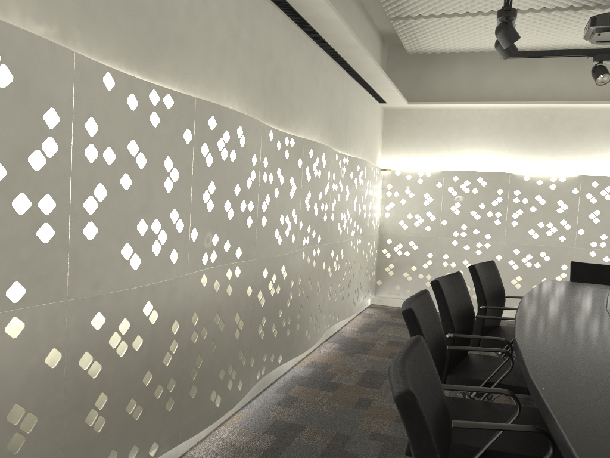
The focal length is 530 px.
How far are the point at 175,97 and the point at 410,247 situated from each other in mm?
3763

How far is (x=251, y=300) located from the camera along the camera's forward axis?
2525 mm

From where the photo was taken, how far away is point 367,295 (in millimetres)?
5143

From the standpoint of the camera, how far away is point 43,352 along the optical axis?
1350 mm

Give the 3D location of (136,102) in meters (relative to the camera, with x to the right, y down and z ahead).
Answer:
(-0.55, -0.41, 1.71)

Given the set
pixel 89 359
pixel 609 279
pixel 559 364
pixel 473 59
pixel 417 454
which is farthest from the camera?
pixel 473 59

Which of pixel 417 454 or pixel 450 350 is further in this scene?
pixel 450 350

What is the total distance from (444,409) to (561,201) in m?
4.28

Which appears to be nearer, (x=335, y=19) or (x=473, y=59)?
(x=335, y=19)

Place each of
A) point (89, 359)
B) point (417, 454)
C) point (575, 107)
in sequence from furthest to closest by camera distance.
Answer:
point (575, 107) > point (89, 359) > point (417, 454)

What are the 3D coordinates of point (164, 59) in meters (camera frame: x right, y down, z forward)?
(-0.49, -0.59, 1.84)

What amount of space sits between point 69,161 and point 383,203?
4175 mm

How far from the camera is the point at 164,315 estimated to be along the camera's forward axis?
1825 millimetres

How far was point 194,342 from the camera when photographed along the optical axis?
217cm

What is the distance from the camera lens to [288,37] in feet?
9.42

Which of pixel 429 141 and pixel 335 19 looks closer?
pixel 335 19

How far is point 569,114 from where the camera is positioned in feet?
15.9

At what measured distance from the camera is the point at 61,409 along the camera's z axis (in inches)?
55.7

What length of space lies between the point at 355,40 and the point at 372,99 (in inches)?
68.4

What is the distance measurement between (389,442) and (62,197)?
1.75 m

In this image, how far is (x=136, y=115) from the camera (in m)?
1.64

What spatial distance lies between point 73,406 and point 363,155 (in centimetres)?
363

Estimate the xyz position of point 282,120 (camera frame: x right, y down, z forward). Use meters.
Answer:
(-0.12, -0.59, 2.88)
